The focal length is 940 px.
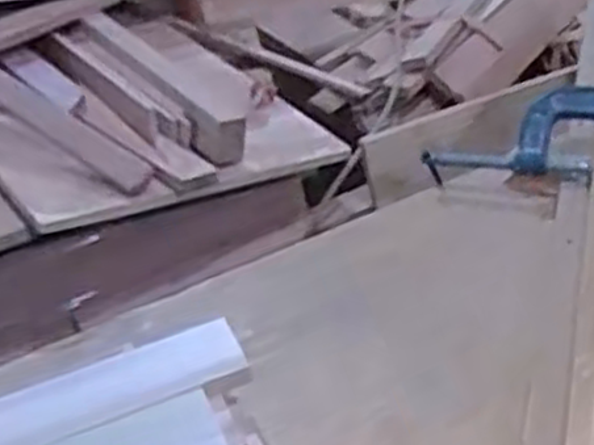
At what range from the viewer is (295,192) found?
130.9cm

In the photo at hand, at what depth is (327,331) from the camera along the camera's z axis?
0.787 m

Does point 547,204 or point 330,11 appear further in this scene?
point 330,11

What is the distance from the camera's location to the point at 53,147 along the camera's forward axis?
122.9cm

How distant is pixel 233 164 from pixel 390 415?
1.856 feet

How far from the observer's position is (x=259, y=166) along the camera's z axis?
4.098 feet

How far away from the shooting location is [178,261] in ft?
4.149

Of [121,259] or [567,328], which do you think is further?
[121,259]

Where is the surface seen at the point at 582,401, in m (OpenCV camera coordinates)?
(0.184, 0.116, 0.591)

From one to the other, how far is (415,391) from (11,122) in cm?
77.1

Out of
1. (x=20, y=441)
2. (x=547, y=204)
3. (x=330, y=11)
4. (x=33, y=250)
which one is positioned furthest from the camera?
(x=330, y=11)

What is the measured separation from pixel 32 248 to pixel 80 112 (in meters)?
0.195

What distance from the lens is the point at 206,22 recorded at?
5.538ft

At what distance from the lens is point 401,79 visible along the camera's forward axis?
57.75 inches

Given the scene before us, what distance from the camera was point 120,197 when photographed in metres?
1.130

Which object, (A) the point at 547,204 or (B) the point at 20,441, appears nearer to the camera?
(B) the point at 20,441

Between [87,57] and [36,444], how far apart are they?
3.001 ft

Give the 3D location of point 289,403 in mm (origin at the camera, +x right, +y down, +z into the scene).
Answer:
(-4, 136, 723)

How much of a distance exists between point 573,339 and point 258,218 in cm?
71.8

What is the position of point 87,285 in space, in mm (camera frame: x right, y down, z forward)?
(-253, 76, 1214)

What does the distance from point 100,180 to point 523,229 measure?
544 millimetres

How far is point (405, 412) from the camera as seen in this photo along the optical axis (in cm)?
67.8

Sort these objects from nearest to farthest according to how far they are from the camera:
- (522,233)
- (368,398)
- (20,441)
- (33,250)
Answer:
1. (20,441)
2. (368,398)
3. (522,233)
4. (33,250)
